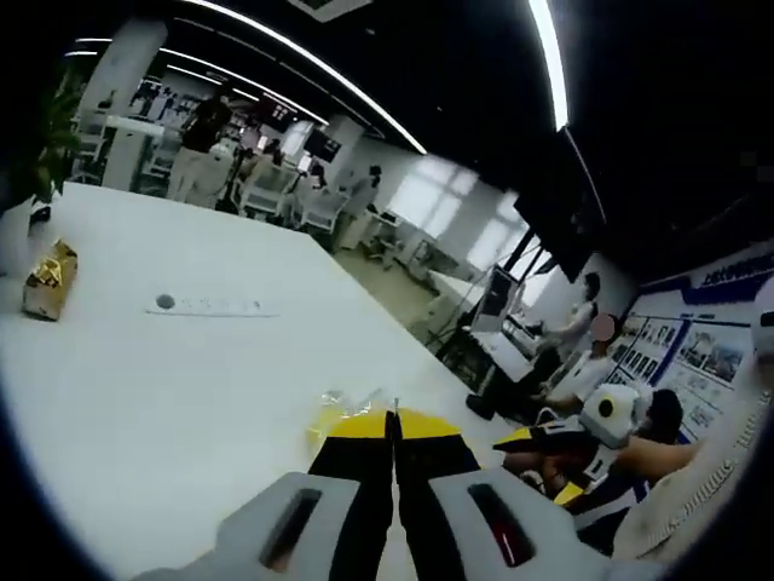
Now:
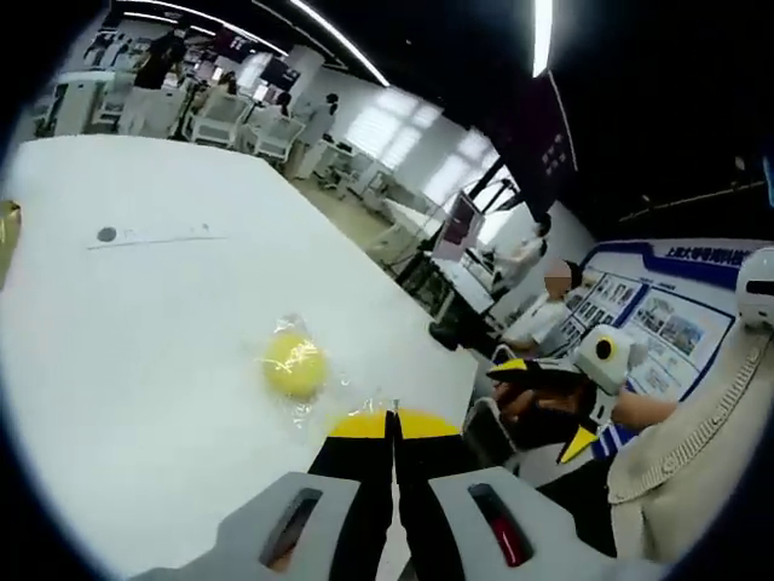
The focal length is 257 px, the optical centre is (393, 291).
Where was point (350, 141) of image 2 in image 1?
[393, 211]
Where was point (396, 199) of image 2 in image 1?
[439, 269]
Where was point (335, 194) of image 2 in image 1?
[381, 264]
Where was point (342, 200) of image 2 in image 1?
[389, 270]
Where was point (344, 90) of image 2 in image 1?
[384, 160]
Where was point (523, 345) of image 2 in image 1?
[566, 405]
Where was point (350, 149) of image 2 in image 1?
[393, 219]
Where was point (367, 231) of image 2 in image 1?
[413, 302]
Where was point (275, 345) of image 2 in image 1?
[318, 417]
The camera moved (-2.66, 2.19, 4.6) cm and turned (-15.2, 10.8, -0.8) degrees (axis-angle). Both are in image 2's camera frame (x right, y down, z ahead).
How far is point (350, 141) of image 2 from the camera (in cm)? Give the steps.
Same point in image 1: (393, 211)
Lens distortion: too large to triangulate
Depth by eye ≈ 455.3 cm
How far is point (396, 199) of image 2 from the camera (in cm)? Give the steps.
Same point in image 1: (439, 269)
Lens distortion: small
With the camera's turn undone = (439, 269) rotated by (15.2, -10.8, 0.8) degrees = (392, 198)
Disparity in x = 392 − 396 = -4 px, too small to triangulate
Depth by eye ≈ 446.7 cm
